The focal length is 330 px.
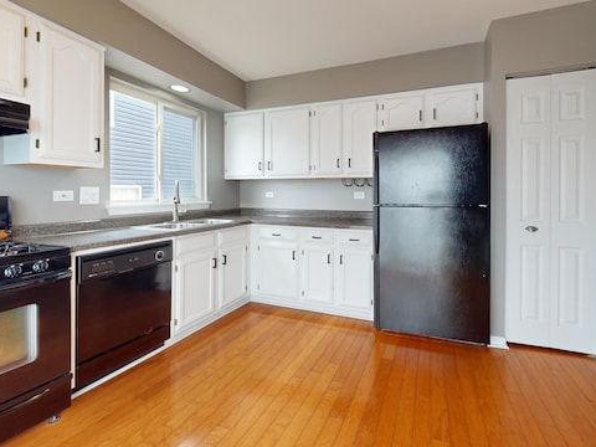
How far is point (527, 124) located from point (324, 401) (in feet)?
8.09

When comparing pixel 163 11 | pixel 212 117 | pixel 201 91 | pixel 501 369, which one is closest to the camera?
pixel 501 369

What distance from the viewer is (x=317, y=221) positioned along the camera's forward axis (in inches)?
139

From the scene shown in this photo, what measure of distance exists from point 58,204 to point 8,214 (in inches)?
13.1

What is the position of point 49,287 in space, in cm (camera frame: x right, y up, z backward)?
(-126, -33, -182)

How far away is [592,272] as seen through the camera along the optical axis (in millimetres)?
2199

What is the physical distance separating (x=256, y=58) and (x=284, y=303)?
2.54m

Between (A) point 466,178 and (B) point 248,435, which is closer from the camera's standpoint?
(B) point 248,435

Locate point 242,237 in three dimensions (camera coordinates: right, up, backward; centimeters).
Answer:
(-56, -15, -352)

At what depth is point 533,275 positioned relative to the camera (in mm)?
2372

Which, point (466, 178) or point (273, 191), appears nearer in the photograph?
point (466, 178)

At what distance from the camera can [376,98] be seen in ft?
10.7

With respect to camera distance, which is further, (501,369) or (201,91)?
(201,91)

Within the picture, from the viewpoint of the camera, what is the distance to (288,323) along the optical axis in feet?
10.2

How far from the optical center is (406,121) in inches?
123

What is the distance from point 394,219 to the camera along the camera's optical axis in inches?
107

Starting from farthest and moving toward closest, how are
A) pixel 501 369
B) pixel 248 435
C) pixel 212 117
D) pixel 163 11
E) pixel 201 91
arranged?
pixel 212 117 > pixel 201 91 > pixel 163 11 > pixel 501 369 > pixel 248 435

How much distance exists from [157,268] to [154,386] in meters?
0.79

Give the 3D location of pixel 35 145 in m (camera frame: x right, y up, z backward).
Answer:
(-1.52, 0.46, -2.09)

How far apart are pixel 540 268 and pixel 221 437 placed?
246cm

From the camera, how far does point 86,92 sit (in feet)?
7.63

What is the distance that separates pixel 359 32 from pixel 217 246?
228 centimetres

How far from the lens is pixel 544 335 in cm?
235
